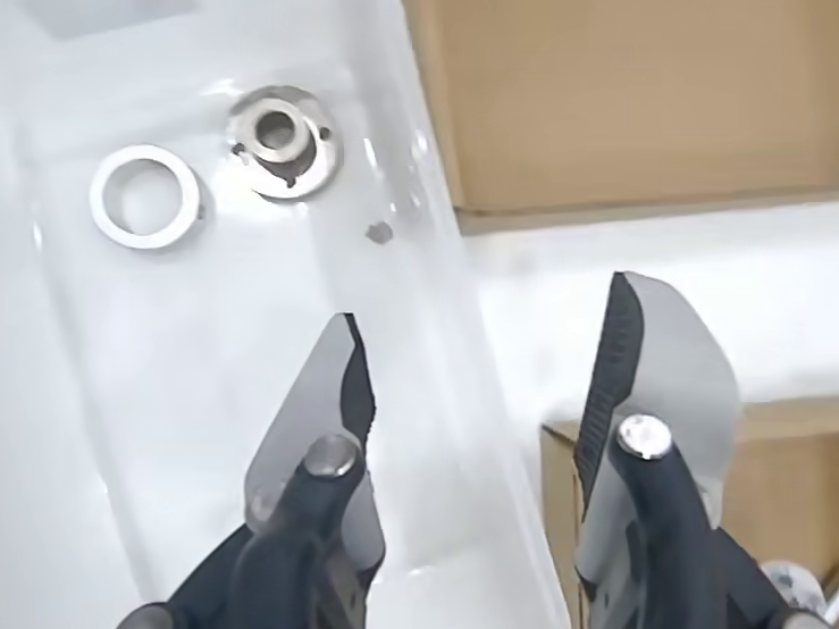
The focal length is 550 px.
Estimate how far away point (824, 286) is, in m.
0.333
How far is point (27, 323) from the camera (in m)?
0.255
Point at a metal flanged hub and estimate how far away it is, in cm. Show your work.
Pixel: (282, 132)
Edge pixels: (254, 91), (314, 192)
Apparent span = sqrt((314 - 254)**2 + (192 - 91)**2) = 117 px
True span ~ 6.1 cm
Distance from the camera = focal length * true span / apparent span = 550 * 6.1 / 117 = 28.7 cm
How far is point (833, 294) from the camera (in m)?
0.335
